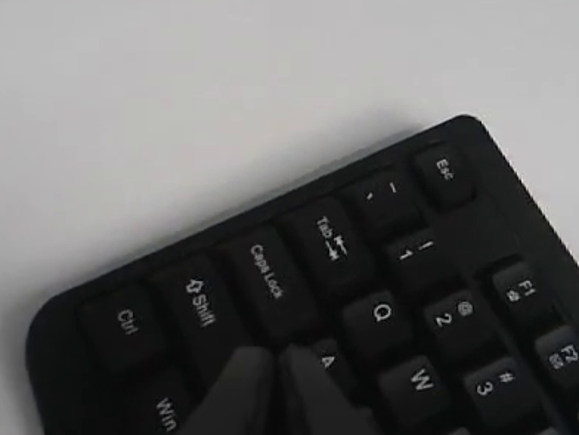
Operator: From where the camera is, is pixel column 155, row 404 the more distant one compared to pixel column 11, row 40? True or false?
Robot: False
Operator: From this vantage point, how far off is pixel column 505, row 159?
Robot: Around 0.209m
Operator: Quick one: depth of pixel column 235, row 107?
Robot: Around 0.229m
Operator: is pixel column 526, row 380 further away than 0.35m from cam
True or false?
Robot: False
